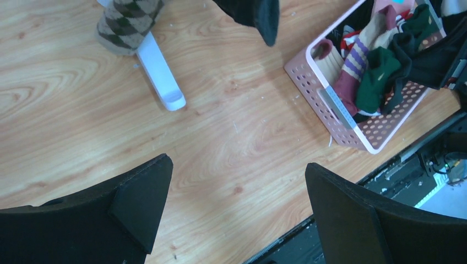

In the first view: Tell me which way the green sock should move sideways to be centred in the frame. left
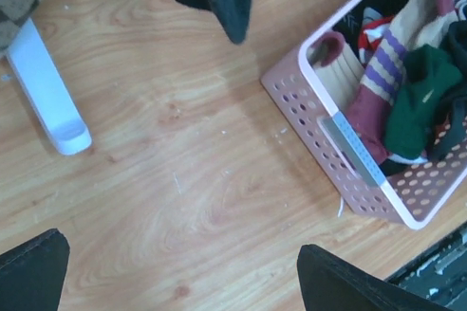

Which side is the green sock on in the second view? right
